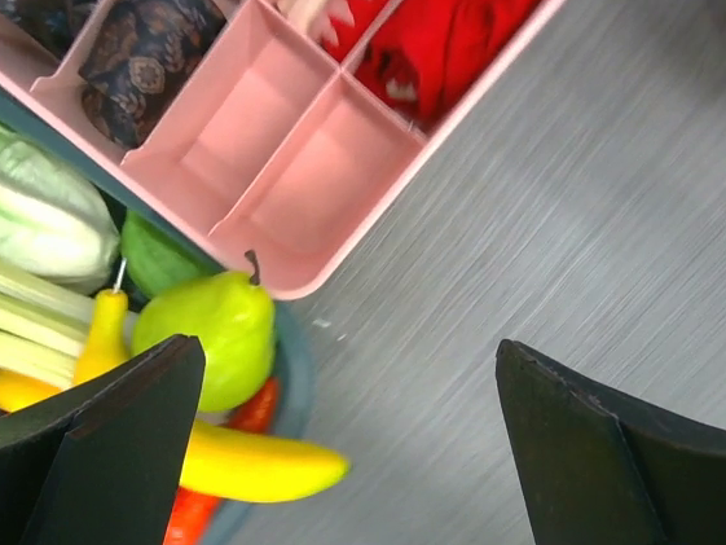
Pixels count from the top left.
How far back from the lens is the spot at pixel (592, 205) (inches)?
13.3 inches
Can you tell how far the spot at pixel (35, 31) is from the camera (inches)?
10.6 inches
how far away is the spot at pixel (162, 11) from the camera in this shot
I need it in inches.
9.8 inches
